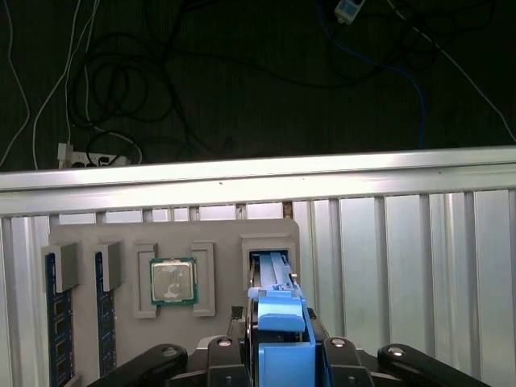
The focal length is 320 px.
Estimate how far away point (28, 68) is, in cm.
110.0
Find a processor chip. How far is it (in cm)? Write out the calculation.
Location: (172, 274)
Edge pixels: (151, 281), (195, 281)
Apparent span = 195 − 151 = 44 px
Actual span ≈ 3.5 cm
Distance from the camera = focal length × actual span ÷ apparent span = 320 × 3.5 ÷ 44 = 25.5 cm
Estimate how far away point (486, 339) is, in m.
0.281
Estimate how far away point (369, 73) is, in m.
1.119
